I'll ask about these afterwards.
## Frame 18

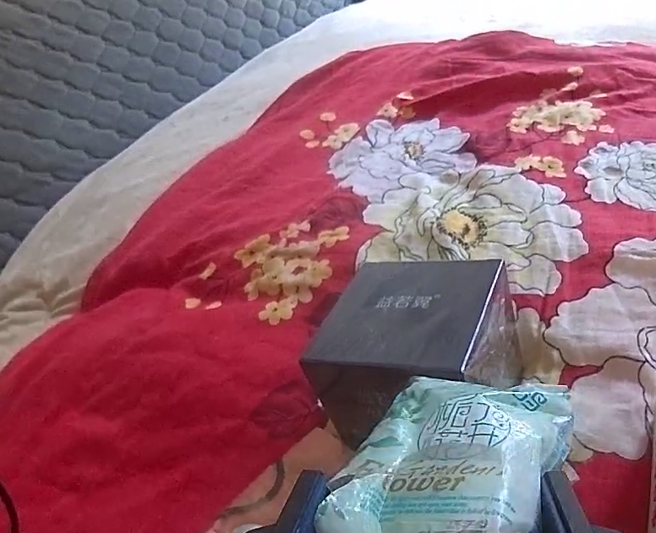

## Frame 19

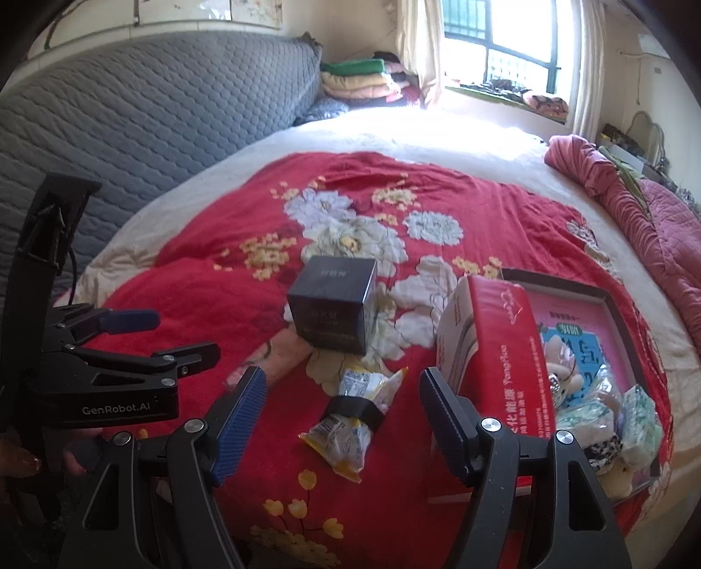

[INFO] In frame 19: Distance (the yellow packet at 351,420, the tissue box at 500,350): 122 millimeters
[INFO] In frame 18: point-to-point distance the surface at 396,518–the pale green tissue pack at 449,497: 12 millimeters
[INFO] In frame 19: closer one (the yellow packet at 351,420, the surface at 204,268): the yellow packet at 351,420
